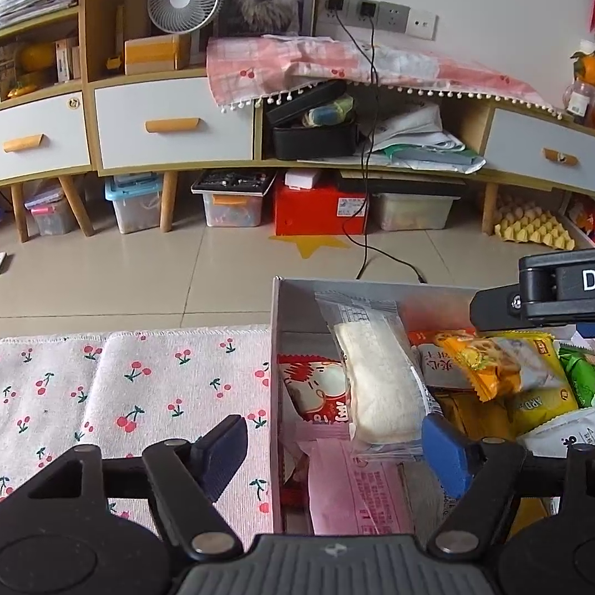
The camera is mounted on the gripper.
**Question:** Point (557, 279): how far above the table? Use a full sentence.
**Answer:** Relative to the table, the height of point (557, 279) is 14.1 cm.

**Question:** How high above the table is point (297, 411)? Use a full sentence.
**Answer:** Relative to the table, the height of point (297, 411) is 3.2 cm.

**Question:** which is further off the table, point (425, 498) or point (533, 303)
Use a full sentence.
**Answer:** The one that's higher is point (533, 303).

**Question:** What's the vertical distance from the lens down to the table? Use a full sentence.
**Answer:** The camera is 19.3 cm above the table.

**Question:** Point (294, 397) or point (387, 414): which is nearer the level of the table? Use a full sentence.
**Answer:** The one that's lower is point (294, 397).

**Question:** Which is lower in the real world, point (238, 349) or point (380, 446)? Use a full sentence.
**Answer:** Of point (238, 349) and point (380, 446), point (238, 349) is lower.

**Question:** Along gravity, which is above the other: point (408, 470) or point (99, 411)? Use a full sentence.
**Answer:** The one that's higher is point (408, 470).

